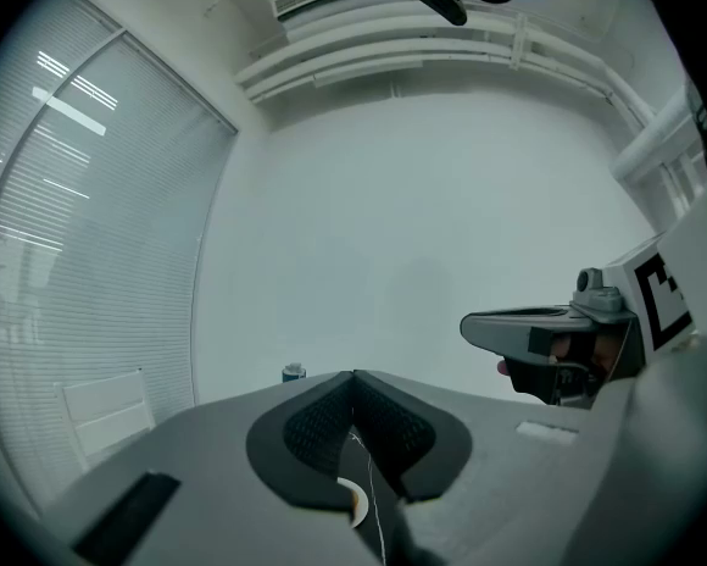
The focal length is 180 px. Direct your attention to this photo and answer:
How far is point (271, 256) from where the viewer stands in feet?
3.44

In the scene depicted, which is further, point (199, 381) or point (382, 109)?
point (382, 109)

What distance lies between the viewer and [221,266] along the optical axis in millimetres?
1013

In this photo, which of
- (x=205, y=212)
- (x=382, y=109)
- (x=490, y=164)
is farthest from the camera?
(x=382, y=109)

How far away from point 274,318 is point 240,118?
59.07 inches

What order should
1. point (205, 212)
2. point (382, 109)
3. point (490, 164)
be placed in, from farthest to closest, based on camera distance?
point (382, 109), point (205, 212), point (490, 164)

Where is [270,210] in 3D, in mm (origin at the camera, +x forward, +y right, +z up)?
(1115, -559, 482)

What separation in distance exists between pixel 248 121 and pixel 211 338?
1666mm

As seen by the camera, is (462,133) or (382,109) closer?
(462,133)

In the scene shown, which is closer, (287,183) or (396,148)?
(396,148)

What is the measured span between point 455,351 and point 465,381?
0.469 ft

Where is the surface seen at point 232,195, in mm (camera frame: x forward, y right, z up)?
(1046, -828, 588)

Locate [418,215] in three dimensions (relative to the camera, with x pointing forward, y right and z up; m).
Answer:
(0.835, 0.319, 0.330)

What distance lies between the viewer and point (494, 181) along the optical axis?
2.435 feet

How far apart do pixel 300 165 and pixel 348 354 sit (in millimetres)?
1227

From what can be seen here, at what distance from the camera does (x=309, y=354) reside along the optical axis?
892 mm

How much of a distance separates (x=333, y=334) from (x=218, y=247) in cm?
88.9

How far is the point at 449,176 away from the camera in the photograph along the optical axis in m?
0.81

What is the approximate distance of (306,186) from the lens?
105.7cm

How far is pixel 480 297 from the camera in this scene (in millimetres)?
711

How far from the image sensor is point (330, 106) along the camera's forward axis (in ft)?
3.77

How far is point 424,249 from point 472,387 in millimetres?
659

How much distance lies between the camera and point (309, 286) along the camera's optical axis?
94.5 cm
